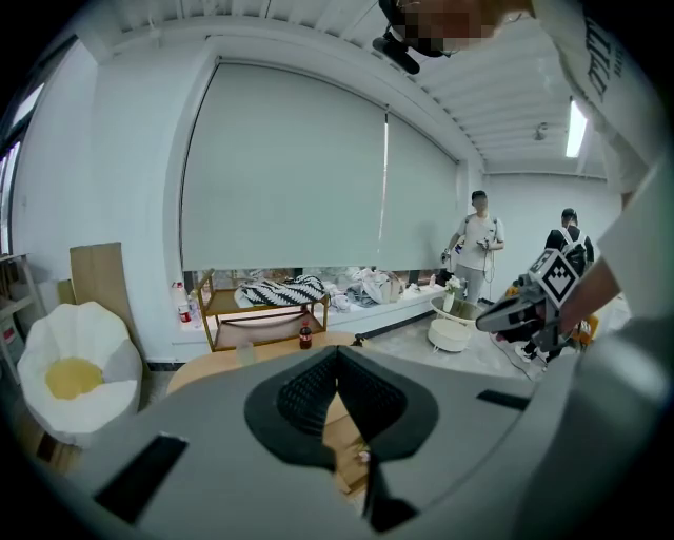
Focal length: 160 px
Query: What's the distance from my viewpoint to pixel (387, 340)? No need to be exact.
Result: approx. 63 inches
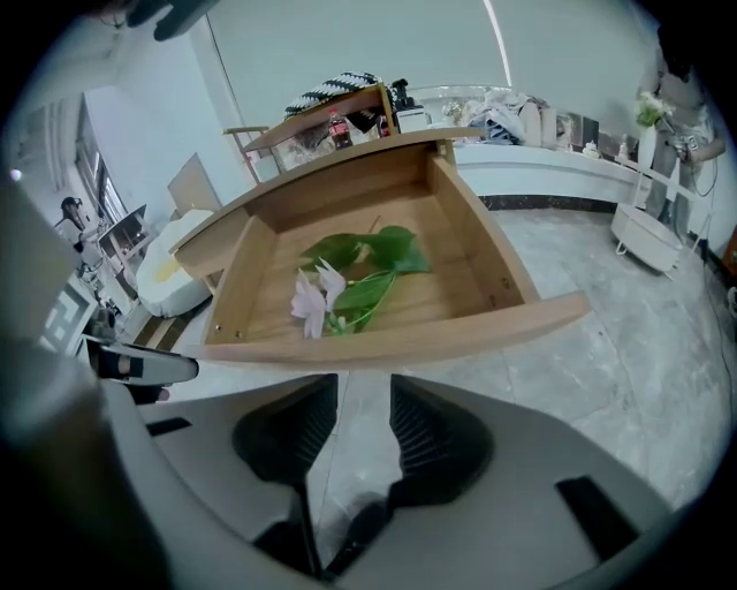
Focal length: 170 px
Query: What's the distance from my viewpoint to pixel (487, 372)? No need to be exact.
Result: approx. 14 inches
